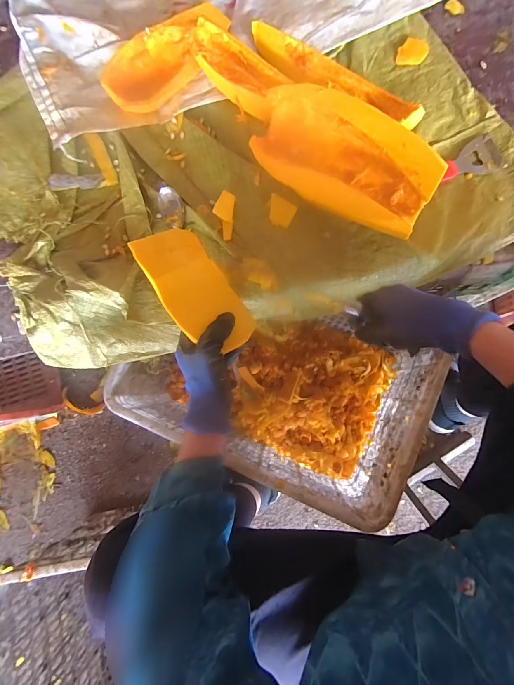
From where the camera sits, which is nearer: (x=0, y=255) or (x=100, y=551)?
(x=100, y=551)

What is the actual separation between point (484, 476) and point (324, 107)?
0.559 m

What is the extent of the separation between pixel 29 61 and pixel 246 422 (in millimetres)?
772

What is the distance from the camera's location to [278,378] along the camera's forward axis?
76.1cm

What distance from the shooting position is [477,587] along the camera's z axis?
0.240 m

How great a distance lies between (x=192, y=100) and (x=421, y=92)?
0.372 m

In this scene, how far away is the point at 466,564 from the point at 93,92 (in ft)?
2.628

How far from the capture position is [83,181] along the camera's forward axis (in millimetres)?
545

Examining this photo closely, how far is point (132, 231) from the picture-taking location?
51.9cm

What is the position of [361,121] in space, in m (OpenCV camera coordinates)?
(0.138, -0.292, 0.424)

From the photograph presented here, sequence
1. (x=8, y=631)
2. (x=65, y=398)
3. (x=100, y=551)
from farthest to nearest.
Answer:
(x=65, y=398) → (x=8, y=631) → (x=100, y=551)

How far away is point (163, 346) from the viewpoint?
1.746 feet

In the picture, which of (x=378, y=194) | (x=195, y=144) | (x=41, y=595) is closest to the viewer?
(x=378, y=194)

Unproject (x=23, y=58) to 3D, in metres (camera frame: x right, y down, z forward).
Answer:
(-0.386, -0.469, 0.541)

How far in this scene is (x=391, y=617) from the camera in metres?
0.266

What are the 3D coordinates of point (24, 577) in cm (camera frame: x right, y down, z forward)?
(-38.5, 38.9, 54.0)

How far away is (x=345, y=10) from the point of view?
524 mm

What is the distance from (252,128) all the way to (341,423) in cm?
63.0

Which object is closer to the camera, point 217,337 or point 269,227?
point 217,337

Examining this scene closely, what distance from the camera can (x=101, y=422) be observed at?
89.0 centimetres

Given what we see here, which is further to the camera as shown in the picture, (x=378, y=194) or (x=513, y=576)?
(x=378, y=194)

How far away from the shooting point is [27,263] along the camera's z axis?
49.8 cm

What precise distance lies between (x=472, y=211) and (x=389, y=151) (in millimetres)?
178
